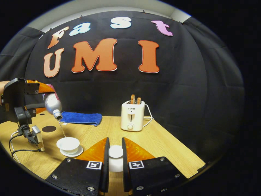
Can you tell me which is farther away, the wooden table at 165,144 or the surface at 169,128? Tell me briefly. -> My answer is the surface at 169,128.
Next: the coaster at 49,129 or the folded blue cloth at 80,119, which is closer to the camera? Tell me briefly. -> I'd say the coaster.
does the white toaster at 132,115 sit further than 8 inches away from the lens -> yes
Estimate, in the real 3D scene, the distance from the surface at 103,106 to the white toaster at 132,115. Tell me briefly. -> 12.0 inches
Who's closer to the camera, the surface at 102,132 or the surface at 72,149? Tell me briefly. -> Pretty sure it's the surface at 72,149.
